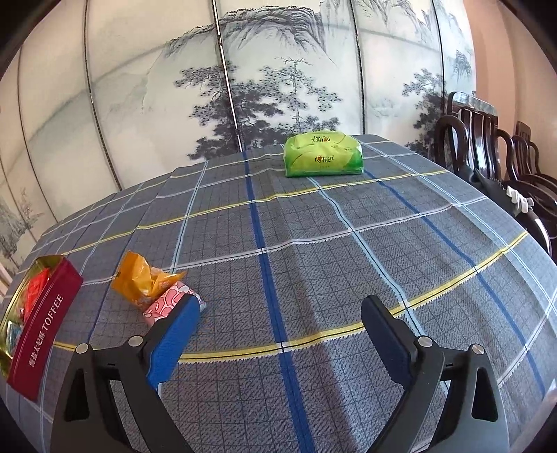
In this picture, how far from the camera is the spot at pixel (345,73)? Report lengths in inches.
23.2

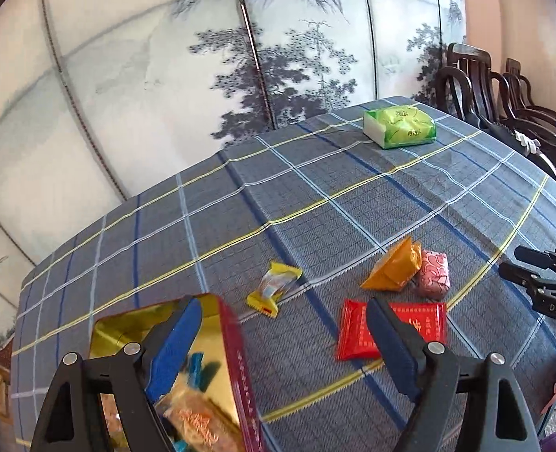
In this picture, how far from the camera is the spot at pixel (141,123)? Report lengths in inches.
20.8

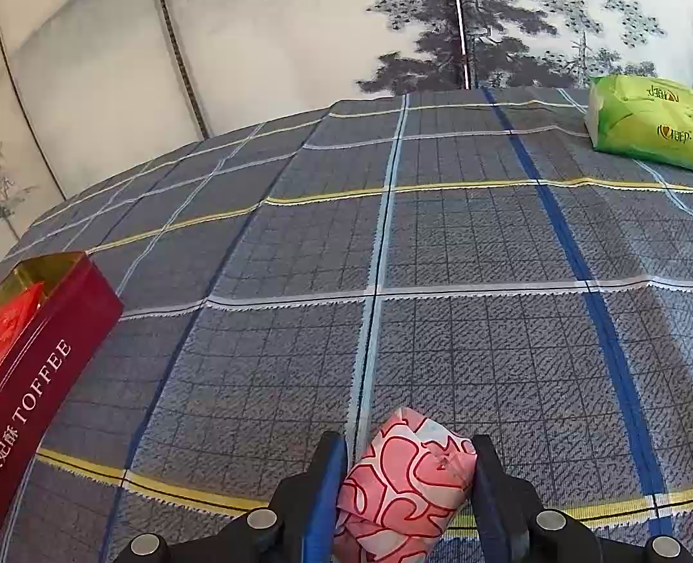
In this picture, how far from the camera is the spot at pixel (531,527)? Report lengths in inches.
2.5

